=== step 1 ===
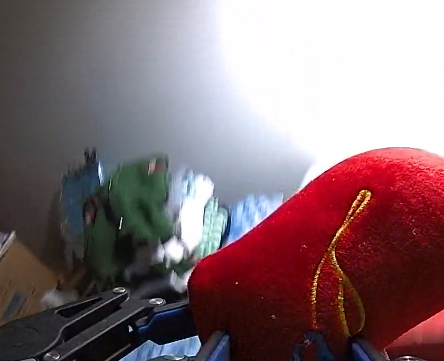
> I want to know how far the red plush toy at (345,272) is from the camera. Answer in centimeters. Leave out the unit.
12.0
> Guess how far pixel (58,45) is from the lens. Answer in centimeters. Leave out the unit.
95.8
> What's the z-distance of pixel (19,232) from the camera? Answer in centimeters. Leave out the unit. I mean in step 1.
170.2
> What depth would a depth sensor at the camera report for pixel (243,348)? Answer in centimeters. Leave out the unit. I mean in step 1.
13.0
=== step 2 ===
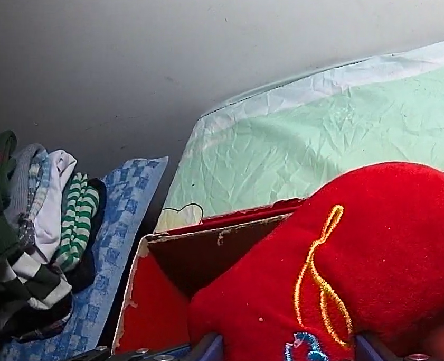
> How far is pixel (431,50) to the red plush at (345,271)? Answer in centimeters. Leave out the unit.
42.7
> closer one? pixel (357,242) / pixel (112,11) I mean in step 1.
pixel (357,242)
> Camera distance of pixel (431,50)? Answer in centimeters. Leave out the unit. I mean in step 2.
44.5
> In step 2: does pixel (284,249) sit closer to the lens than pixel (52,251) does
yes
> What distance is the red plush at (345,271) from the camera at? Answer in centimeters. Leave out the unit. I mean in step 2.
14.6
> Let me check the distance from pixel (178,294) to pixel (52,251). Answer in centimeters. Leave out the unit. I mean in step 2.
27.4
